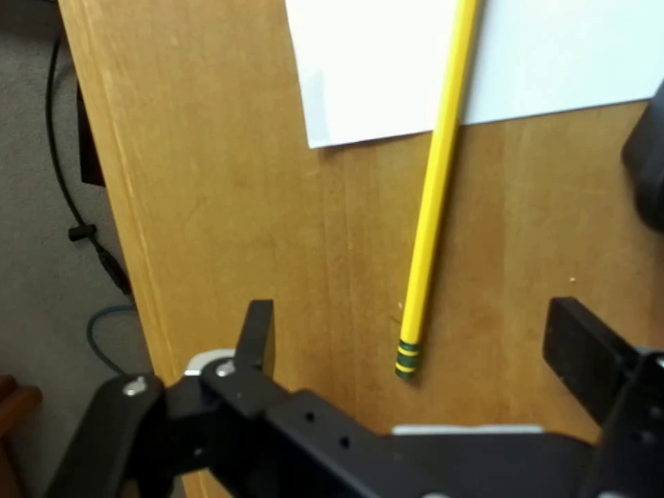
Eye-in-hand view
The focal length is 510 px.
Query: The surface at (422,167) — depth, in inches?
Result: 7 in
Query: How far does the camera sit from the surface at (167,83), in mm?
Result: 164 mm
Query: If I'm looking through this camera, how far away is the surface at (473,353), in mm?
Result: 186 mm
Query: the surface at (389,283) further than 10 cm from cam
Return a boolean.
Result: true
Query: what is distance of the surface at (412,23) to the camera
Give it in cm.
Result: 15 cm
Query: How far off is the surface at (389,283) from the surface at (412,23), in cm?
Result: 8 cm
